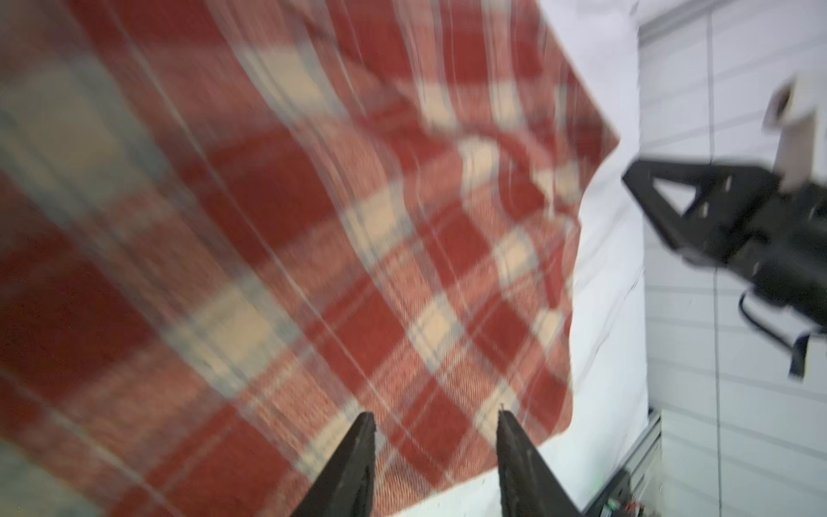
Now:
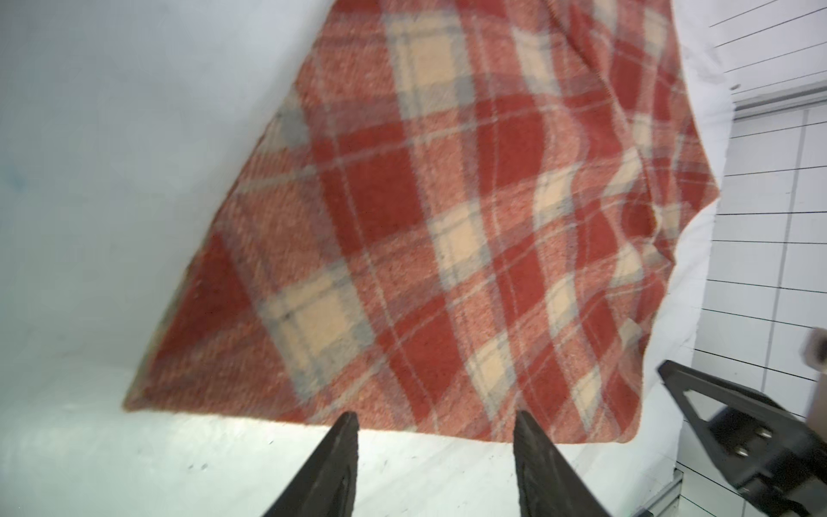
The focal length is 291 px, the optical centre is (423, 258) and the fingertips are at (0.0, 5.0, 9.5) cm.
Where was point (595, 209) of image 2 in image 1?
[449, 214]
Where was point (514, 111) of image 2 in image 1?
[249, 158]
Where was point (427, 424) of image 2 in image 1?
out of view
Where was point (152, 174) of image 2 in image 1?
out of view
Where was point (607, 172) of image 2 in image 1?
[451, 169]
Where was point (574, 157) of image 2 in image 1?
[382, 178]
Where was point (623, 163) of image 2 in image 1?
[465, 155]
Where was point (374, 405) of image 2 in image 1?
out of view
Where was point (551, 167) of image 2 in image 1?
[352, 199]
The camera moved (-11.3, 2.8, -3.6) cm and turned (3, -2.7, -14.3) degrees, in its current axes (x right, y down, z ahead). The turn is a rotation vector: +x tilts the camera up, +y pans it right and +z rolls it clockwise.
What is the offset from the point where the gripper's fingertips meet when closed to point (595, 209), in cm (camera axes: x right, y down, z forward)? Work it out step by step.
Same point in image 1: (449, 214)
Lens distortion: small
Corrected for the turn = (449, 214) rotated by (-3, 2.7, 14.3) degrees = (471, 239)
Shift in x = 471 - 595 = -124 px
Pixels from centre = 471 - 423 = 48 px
Depth = (focal length × move right - pixels from centre × move ahead) / shift = (291 × (-11.3) - 48 × (-3.6)) / (-124) = (-3288.3 - (-172.8)) / (-124) = -3115.5 / (-124) = 25.1 cm
Right of the camera ≈ 14.8 cm
Down from the camera ≈ -4.0 cm
Offset = (right, down, depth) - fingertips = (14.8, -4.0, 25.1) - (0.0, 5.0, 9.5) = (14.8, -9.0, 15.6) cm
Would the fingertips close on that exact spot? no
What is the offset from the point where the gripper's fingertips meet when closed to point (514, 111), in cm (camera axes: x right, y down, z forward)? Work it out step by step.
Same point in image 1: (249, 158)
Lens distortion: small
Corrected for the turn = (249, 158) rotated by (-3, 2.7, 14.3) degrees = (297, 141)
Shift in x = 297 - 514 = -217 px
Pixels from centre = 297 - 423 = -126 px
Depth = (focal length × move right - pixels from centre × move ahead) / shift = (291 × (-11.3) - (-126) × (-3.6)) / (-217) = (-3288.3 - 453.6) / (-217) = -3741.9 / (-217) = 17.2 cm
Right of the camera ≈ 5.4 cm
Down from the camera ≈ -8.2 cm
Offset = (right, down, depth) - fingertips = (5.4, -8.2, 17.2) - (0.0, 5.0, 9.5) = (5.4, -13.2, 7.7) cm
Would the fingertips close on that exact spot? no
